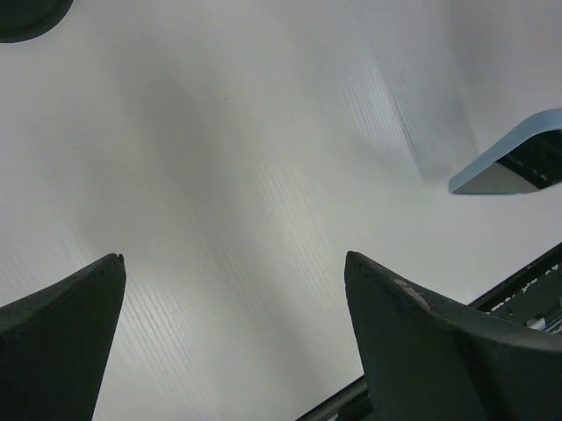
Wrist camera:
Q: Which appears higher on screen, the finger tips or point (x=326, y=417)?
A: the finger tips
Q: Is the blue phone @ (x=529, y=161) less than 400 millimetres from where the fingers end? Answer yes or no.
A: yes
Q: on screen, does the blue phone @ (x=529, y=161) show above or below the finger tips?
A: above
